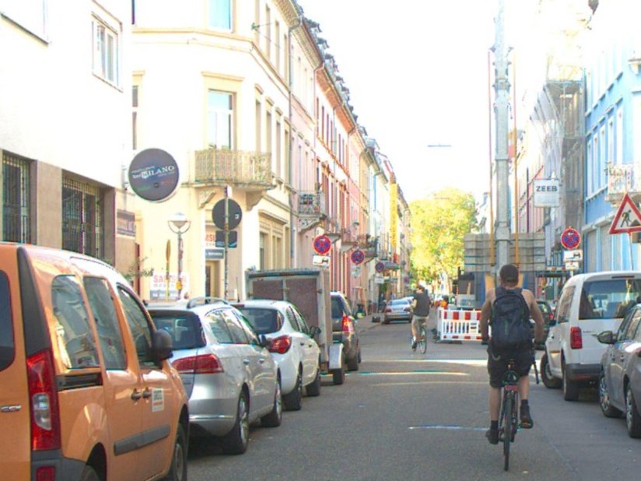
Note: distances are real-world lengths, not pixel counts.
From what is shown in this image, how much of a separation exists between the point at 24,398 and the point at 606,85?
134 ft

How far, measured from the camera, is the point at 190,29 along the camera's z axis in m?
39.4

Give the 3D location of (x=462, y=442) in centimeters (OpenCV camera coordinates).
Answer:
(150, 205, 1325)

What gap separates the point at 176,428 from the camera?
9.31 meters

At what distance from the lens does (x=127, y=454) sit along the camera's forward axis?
25.3 feet

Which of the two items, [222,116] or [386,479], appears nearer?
[386,479]

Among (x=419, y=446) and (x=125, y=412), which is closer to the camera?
(x=125, y=412)

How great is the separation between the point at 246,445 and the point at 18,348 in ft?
20.7

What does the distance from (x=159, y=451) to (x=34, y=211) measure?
1124 cm

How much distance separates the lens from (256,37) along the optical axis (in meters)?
41.7

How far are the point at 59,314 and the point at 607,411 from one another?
1064cm

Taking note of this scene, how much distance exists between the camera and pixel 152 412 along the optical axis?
8395mm

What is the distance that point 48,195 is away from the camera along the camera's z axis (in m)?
19.8

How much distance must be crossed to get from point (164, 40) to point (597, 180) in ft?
58.8

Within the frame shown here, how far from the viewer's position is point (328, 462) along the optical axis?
38.9 ft

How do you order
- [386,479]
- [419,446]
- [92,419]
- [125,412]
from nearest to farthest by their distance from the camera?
[92,419] → [125,412] → [386,479] → [419,446]

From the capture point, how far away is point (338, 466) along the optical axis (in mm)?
11500

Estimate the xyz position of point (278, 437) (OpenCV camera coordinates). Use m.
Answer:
(-0.46, 2.10, 14.11)

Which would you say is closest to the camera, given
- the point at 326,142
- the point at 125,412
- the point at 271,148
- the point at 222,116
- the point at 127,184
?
the point at 125,412

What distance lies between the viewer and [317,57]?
57.8 metres

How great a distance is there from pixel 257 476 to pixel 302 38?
43.4 meters

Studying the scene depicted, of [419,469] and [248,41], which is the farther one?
[248,41]

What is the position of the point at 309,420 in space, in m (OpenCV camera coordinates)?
(-0.14, 2.17, 16.00)
